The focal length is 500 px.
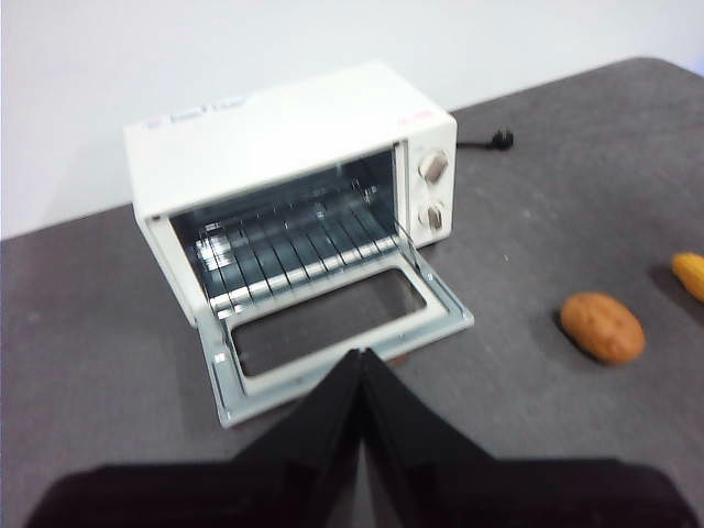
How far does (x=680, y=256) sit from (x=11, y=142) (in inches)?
36.88

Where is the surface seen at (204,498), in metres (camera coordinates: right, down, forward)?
(-0.016, 0.025, 0.053)

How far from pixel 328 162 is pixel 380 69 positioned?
21.8 centimetres

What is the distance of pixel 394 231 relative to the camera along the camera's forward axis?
67.7 centimetres

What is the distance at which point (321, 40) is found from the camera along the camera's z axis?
82.1 centimetres

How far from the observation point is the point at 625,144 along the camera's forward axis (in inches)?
33.65

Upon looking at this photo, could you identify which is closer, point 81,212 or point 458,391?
point 458,391

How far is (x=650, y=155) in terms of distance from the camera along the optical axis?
82.4cm

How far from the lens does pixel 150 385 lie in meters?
0.587

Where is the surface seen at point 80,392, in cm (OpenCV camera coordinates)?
(-32.8, 15.0, 58.8)

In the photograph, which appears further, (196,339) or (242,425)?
(196,339)

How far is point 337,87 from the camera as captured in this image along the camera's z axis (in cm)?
64.9

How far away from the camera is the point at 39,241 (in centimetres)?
80.6

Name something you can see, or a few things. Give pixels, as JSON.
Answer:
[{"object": "open oven", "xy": [297, 186]}]

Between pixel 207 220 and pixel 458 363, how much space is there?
0.404m

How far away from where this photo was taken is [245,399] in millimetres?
506

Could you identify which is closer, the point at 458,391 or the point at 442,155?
the point at 458,391

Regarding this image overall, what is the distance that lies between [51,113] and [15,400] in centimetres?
41.3
